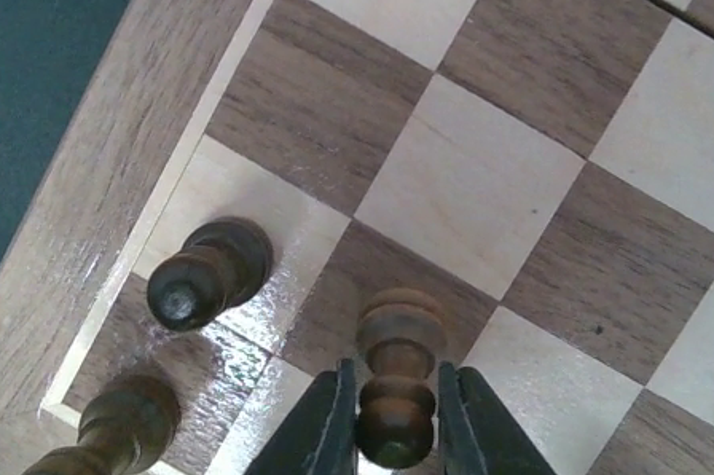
claw alignment to the checked wooden chessboard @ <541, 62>: 2.4 centimetres right / 4.3 centimetres up
the checked wooden chessboard offset from the jaw tips along pointing direction: 3.6 centimetres
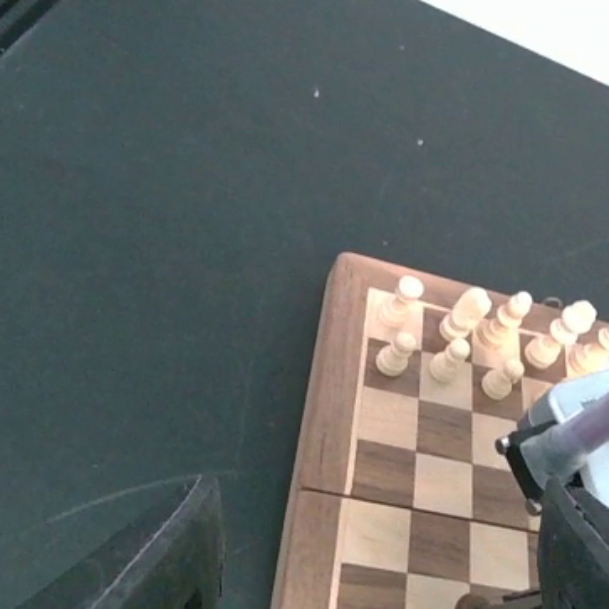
the pale chessmen @ <472, 306> offset from the jaw tips along pointing direction: 24.3 centimetres
